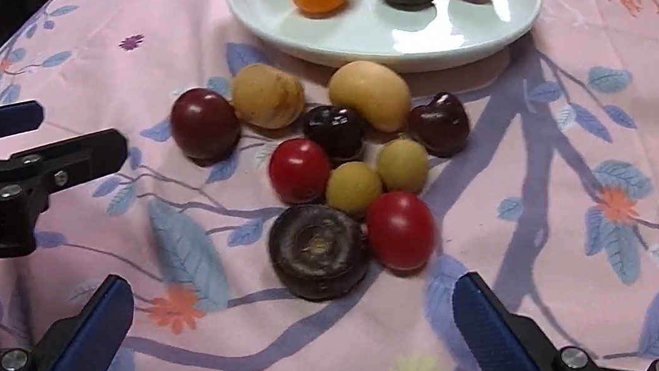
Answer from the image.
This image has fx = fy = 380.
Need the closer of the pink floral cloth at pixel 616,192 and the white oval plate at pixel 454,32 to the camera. The pink floral cloth
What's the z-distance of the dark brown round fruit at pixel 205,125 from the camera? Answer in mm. Around 200 millimeters
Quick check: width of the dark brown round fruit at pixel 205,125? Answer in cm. Around 3.6 centimeters
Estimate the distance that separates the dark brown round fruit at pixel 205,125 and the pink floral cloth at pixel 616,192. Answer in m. Around 0.230 meters
